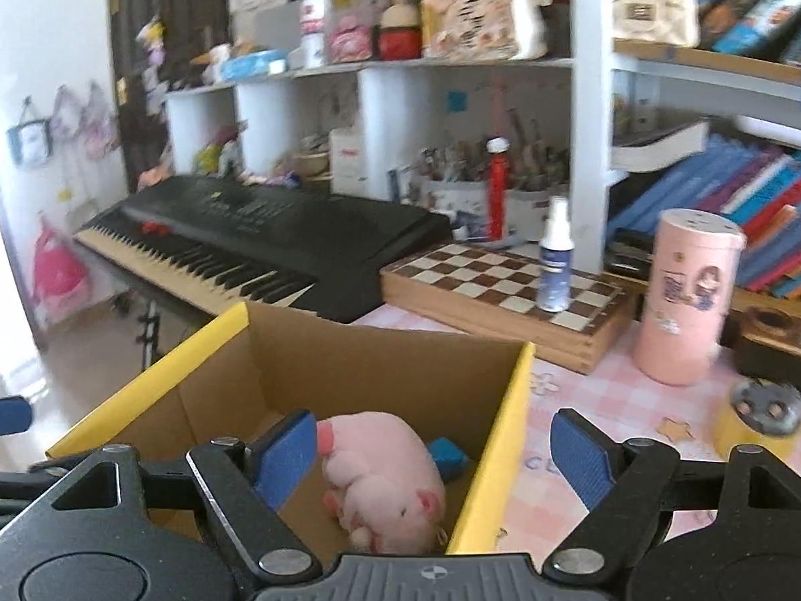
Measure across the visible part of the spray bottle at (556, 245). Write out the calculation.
True size ~ 12.4 cm
Edges: (551, 316), (560, 196)
Apparent size = sqrt((560 - 551)**2 + (316 - 196)**2) = 120 px
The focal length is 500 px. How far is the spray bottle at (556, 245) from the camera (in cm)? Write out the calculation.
Distance from the camera = focal length * true size / apparent size = 500 * 12.4 / 120 = 51.7 cm
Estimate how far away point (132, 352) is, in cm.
192.2
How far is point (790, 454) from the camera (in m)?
0.344
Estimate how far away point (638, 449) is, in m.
0.091
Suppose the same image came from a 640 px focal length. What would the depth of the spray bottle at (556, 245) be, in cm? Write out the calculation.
Distance from the camera = focal length * true size / apparent size = 640 * 12.4 / 120 = 66.1 cm
